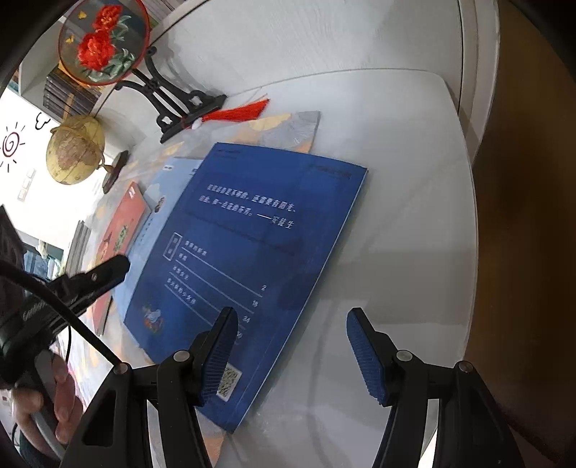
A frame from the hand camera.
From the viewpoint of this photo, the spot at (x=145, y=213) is 0.252 m away.
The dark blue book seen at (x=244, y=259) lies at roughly 0.166 m from the camera.
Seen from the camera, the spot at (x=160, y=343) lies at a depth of 0.168 m.
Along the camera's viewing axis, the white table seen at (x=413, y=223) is 0.127 m out.
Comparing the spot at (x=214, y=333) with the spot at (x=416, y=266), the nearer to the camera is the spot at (x=214, y=333).
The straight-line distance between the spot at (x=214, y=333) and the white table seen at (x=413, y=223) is 0.133 m.
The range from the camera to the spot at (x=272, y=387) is 0.131 m.
